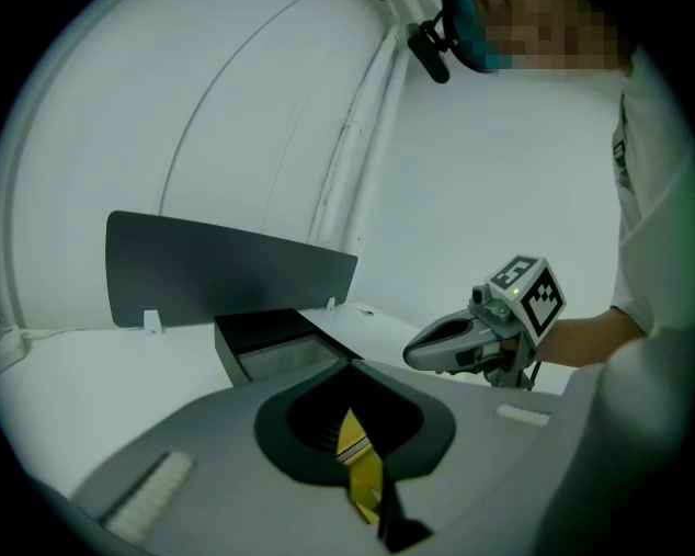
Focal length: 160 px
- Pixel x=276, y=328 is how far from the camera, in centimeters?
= 32.6
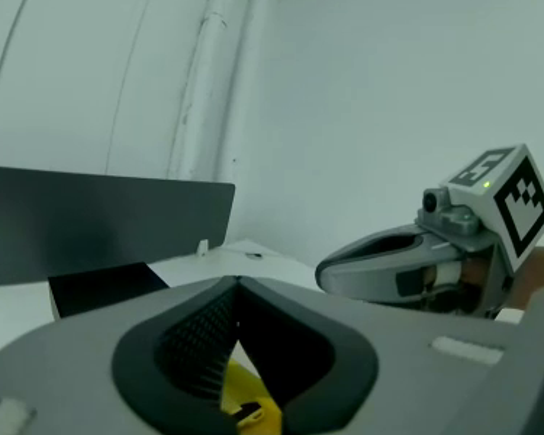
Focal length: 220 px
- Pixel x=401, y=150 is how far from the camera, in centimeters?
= 72.9
